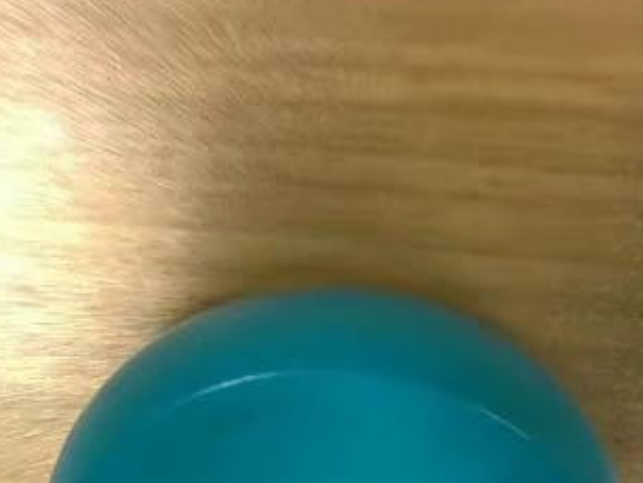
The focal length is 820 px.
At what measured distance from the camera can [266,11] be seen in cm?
8.8

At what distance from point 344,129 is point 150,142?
2.2 cm

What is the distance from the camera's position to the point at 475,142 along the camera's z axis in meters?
0.091

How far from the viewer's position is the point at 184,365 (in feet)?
0.259

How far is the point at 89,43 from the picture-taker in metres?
0.090

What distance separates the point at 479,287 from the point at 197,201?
0.034 m

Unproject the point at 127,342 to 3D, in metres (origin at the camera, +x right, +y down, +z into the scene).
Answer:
(-0.024, 0.013, 0.101)

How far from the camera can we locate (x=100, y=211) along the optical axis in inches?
3.80

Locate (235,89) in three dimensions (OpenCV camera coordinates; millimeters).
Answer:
(-9, -16, 91)

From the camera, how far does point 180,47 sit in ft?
0.296

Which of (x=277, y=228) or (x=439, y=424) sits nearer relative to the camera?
(x=439, y=424)

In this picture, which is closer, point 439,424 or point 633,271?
point 439,424

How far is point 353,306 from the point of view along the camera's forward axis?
83 mm

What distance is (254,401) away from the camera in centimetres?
7.4

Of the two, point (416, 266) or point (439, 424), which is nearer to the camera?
point (439, 424)

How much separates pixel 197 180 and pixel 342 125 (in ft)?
0.058

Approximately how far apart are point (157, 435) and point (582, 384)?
5.3 cm

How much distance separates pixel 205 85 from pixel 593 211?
0.046 meters

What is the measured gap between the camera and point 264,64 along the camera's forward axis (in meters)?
0.090

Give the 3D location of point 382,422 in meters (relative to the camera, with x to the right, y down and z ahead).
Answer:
(0.006, 0.017, 0.074)
